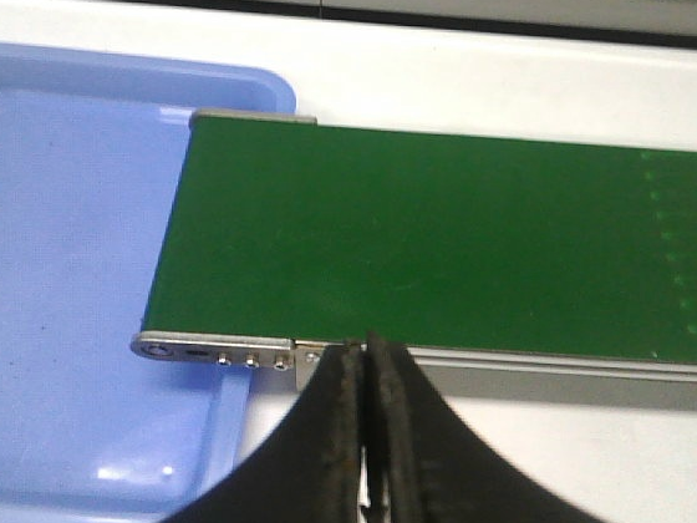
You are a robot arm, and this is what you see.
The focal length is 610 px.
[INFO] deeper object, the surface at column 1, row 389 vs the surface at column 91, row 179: the surface at column 91, row 179
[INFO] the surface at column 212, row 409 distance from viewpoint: 341 mm
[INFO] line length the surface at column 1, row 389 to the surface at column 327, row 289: 194 mm
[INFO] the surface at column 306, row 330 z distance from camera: 310 mm
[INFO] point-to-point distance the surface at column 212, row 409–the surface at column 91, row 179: 194 mm
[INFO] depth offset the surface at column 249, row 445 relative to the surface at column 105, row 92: -119 mm
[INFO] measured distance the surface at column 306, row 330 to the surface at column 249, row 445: 80 mm
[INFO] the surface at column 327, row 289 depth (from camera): 323 mm
